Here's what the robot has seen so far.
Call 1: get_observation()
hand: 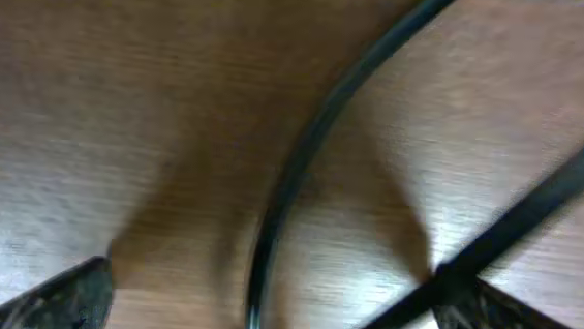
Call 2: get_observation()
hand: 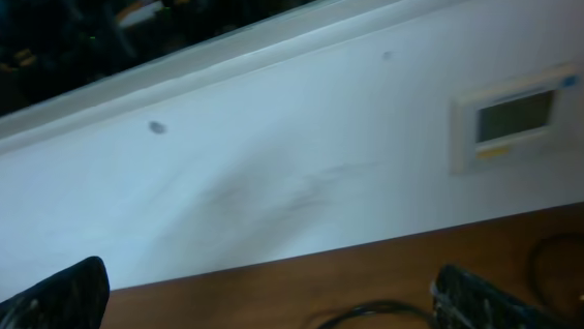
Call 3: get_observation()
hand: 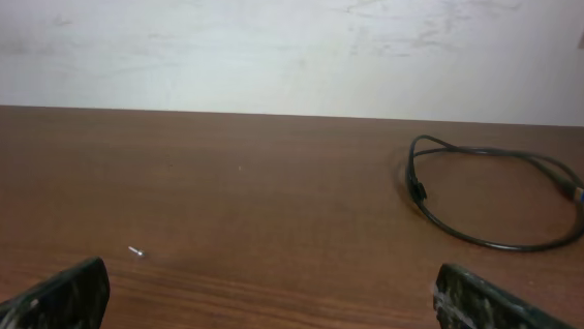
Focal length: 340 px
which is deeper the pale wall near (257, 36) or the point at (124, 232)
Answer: the pale wall near (257, 36)
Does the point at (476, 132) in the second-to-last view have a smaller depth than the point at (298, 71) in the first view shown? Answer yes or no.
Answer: no
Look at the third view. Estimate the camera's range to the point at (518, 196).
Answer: around 41.0 cm
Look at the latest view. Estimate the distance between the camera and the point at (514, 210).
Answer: around 38.8 cm
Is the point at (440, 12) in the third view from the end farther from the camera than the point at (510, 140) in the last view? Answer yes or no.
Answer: no
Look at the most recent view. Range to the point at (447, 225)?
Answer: around 36.1 cm
